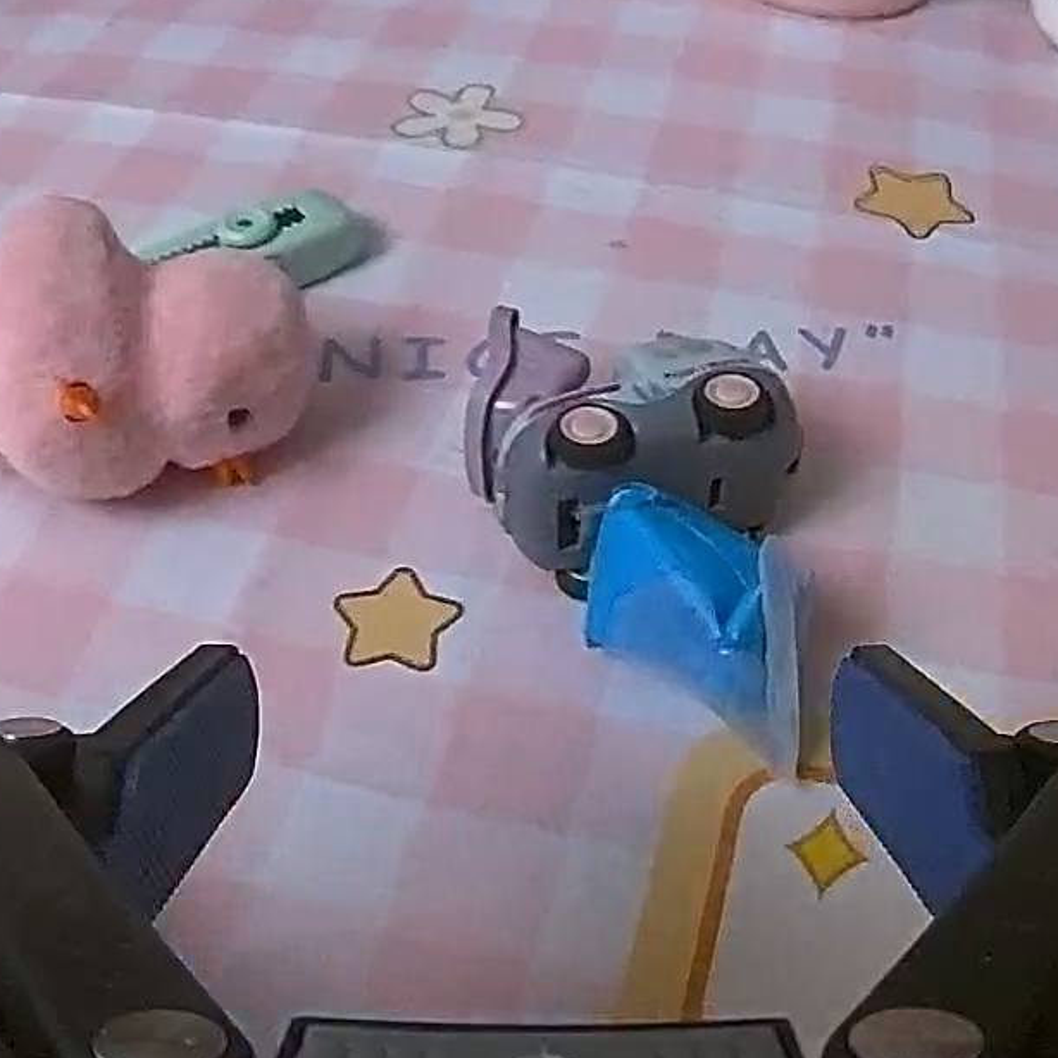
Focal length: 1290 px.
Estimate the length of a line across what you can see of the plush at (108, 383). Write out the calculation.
Physical size ≈ 5.9 cm
Opposite edges: (108, 223), (108, 498)
Size in the image = 498 - 223 = 275 px
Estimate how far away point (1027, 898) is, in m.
0.07
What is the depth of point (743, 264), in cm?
33.9
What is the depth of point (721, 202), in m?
0.36
